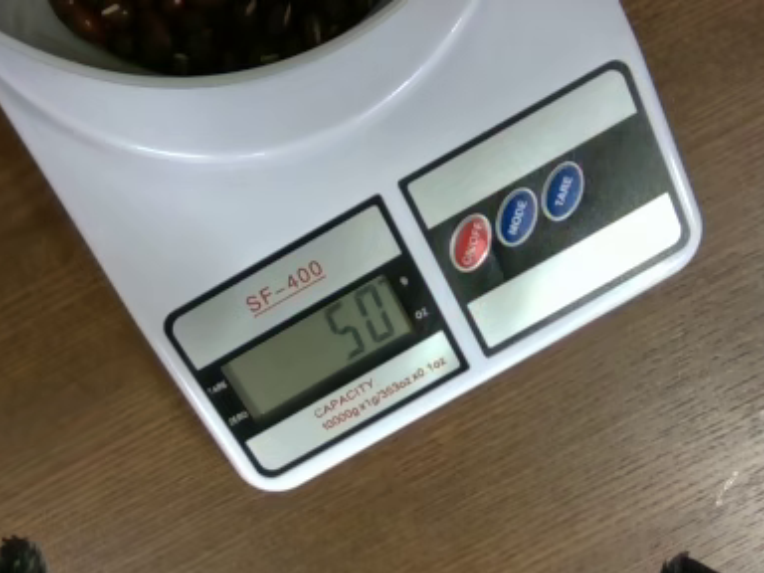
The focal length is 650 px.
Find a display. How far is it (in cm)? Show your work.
Pixel: (331, 369)
Opposite edges: (237, 393), (396, 303)
Size in the image = sqrt((396 - 237)^2 + (393 - 303)^2) = 183 px
True size: about 5.1 cm
Depth = focal length * true size / size in the image = 650 * 5.1 / 183 = 18.1 cm
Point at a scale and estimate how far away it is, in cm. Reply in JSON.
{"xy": [520, 259], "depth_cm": 18.1}
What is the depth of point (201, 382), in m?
0.179
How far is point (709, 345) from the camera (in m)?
0.206
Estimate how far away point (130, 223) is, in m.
0.166
